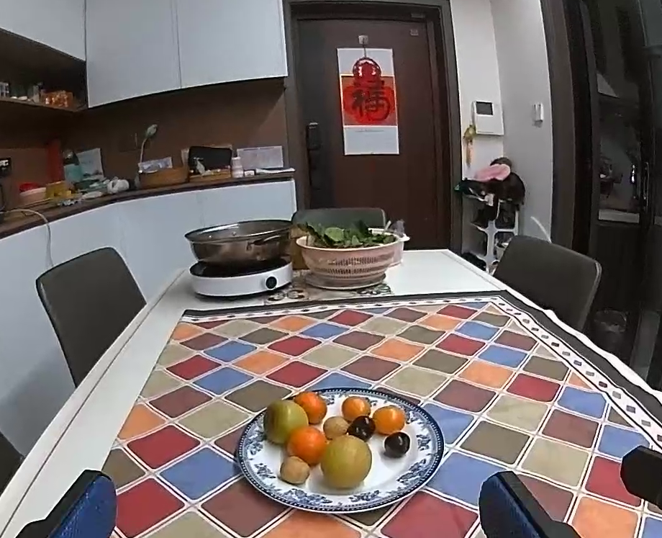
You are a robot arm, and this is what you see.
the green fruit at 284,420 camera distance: 43.8 cm
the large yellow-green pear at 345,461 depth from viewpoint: 36.9 cm
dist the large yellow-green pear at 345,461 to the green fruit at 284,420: 9.3 cm
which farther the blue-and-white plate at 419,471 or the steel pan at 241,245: The steel pan
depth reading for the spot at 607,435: 42.8 cm
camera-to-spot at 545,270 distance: 96.4 cm
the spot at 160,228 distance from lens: 206.9 cm
